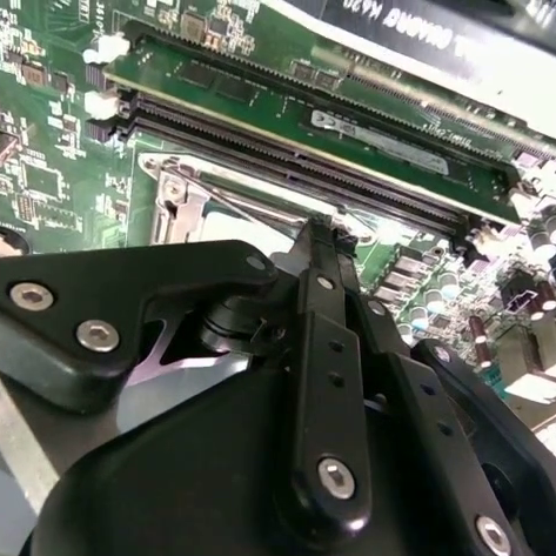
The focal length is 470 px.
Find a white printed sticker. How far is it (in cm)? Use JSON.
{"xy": [427, 161], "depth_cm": 15.1}
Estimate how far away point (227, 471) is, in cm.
6.4
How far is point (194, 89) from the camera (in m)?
0.136
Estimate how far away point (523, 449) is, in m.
0.093
